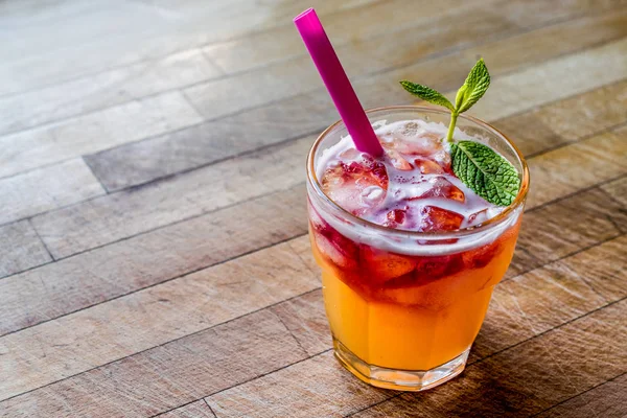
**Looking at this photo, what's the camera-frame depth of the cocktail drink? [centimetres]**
41.5 cm.

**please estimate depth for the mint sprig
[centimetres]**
44.4 cm.

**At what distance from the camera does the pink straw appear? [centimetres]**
43.8 cm.

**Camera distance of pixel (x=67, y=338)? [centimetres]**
49.9 cm.

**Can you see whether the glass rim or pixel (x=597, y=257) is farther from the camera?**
Pixel (x=597, y=257).

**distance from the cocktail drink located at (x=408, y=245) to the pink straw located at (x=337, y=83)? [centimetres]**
7.0 cm.

